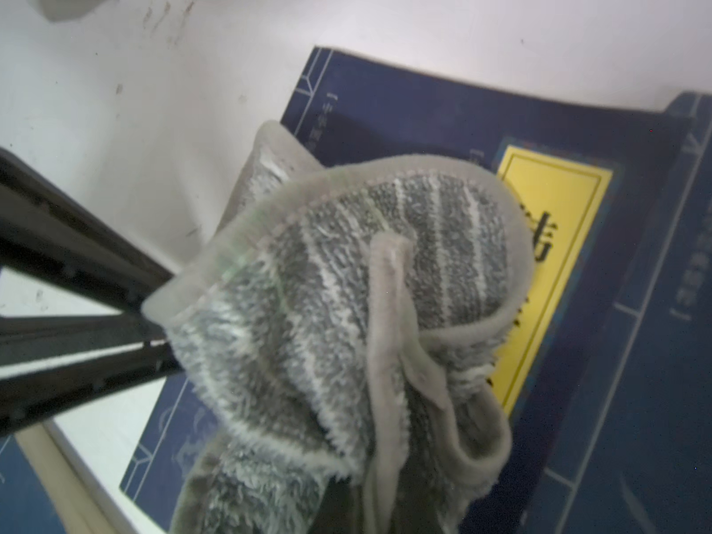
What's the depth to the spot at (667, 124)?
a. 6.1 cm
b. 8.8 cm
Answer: b
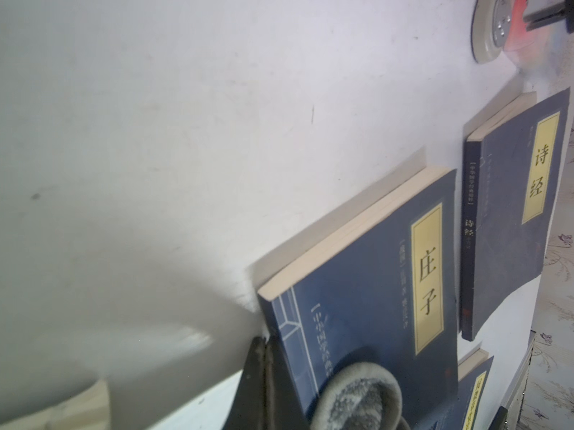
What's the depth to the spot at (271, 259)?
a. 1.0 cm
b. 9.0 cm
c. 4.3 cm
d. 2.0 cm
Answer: b
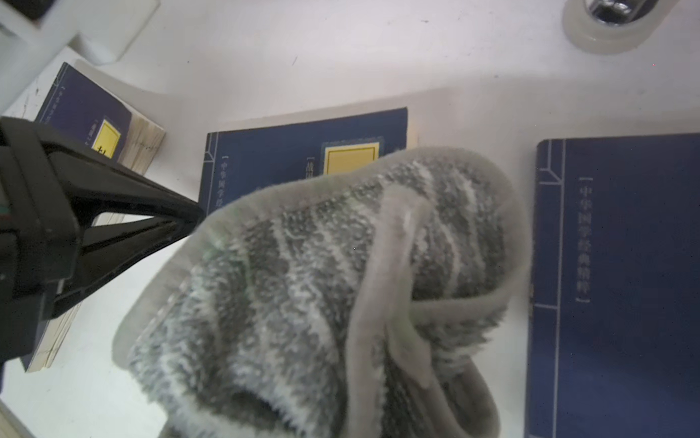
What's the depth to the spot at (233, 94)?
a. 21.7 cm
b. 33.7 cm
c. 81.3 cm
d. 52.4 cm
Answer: a
